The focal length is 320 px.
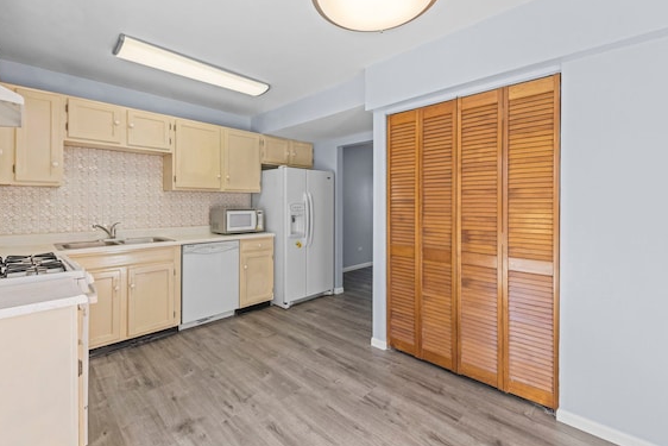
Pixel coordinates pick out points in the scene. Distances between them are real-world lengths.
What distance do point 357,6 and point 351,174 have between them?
5124mm

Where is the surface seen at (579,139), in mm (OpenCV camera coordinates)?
(1424, -485, 1852)

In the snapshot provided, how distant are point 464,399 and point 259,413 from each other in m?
1.35

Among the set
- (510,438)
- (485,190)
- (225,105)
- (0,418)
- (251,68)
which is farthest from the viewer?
(225,105)

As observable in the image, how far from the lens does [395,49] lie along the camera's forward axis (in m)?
2.51

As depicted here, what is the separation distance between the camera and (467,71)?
7.25ft

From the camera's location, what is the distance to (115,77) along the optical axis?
3.07 metres

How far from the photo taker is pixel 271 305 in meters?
4.19

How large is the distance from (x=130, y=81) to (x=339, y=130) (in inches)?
89.6

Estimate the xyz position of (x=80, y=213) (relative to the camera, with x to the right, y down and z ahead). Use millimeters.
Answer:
(-2427, -96, 3098)

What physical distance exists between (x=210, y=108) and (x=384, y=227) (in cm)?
274

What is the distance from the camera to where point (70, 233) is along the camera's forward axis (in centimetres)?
304

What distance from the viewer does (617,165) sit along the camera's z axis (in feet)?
5.72

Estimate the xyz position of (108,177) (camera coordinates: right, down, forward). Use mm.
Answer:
(-2283, -463, 3270)

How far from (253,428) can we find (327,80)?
2.94 meters

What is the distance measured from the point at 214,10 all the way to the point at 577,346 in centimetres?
302

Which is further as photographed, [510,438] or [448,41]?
[448,41]

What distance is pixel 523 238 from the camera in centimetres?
211

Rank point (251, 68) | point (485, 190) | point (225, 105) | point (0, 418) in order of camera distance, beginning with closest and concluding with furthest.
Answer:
point (0, 418) → point (485, 190) → point (251, 68) → point (225, 105)

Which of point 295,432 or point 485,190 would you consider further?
point 485,190

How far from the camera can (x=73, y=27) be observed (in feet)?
7.23

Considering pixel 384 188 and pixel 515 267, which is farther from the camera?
pixel 384 188

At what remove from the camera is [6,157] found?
2.49m
